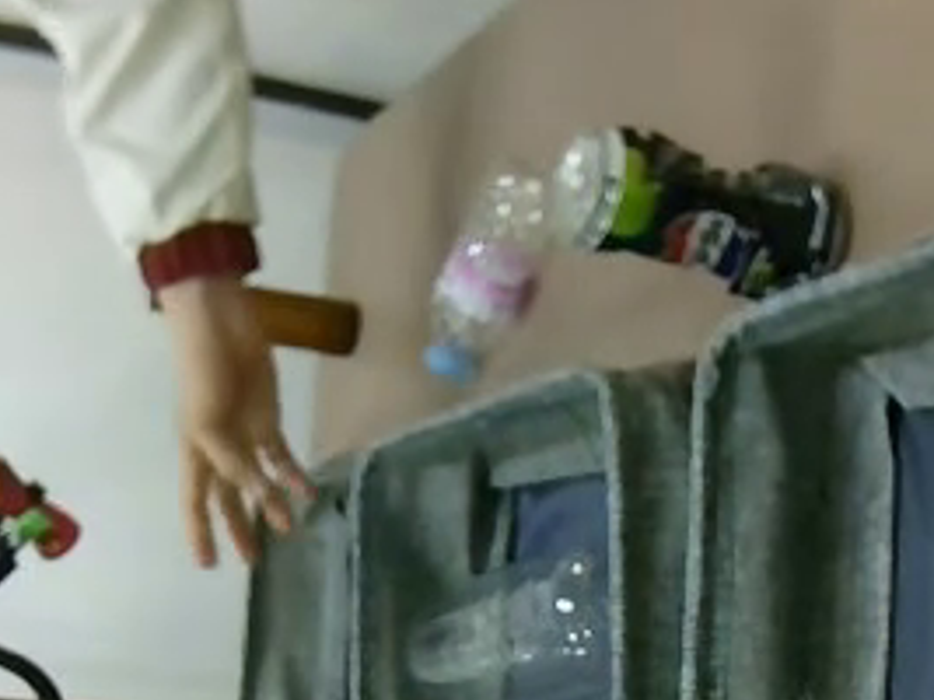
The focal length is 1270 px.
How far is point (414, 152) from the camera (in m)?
1.11
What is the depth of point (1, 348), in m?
1.66
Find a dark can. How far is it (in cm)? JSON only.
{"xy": [771, 225], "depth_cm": 56.2}
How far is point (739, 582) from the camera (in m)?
0.50
